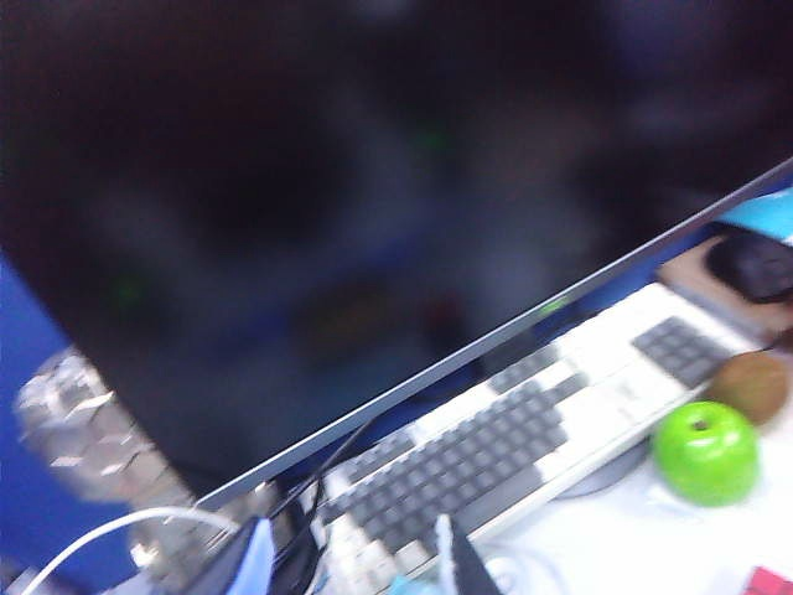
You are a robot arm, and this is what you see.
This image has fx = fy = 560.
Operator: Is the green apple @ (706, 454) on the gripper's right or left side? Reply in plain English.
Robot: That's right.
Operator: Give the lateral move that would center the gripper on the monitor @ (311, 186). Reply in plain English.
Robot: Close to 4.8 centimeters left.
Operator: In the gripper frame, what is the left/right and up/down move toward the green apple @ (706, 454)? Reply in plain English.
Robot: Move the gripper 23.6 centimeters right and 23.4 centimeters down.
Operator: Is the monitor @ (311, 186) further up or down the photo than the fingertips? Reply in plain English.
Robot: The monitor @ (311, 186) is further up in the photo.
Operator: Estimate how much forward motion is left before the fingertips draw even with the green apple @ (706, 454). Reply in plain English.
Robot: I'd say 25.8 centimeters.
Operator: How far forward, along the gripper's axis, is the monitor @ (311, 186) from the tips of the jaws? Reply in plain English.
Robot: 25.0 centimeters from the fingertips.
